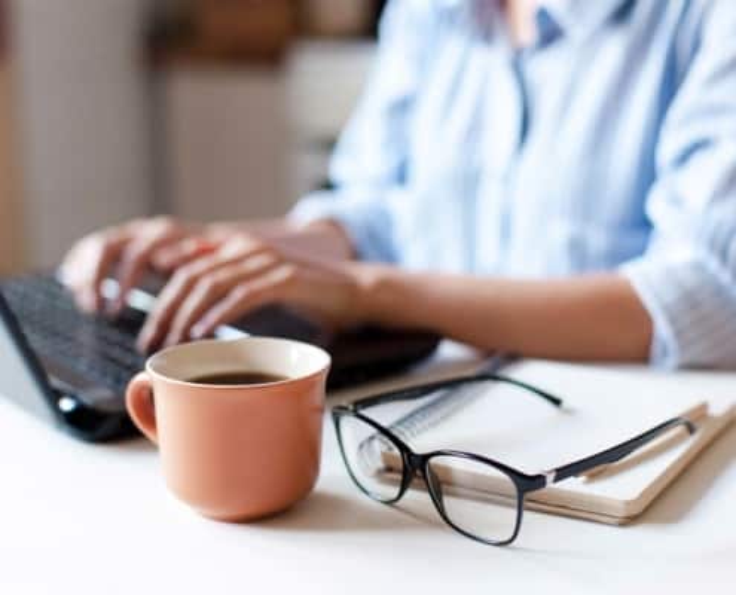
- the eyeglasses depth value: 36.0 in.
- closer to camera (the spot at (668, 146) vs the spot at (260, 490)): The spot at (260, 490).
- farther item, the spot at (583, 262) vs the pink ceramic mug at (235, 423): The spot at (583, 262).
- farther of the eyeglass frame and the spot at (591, 26): The spot at (591, 26).
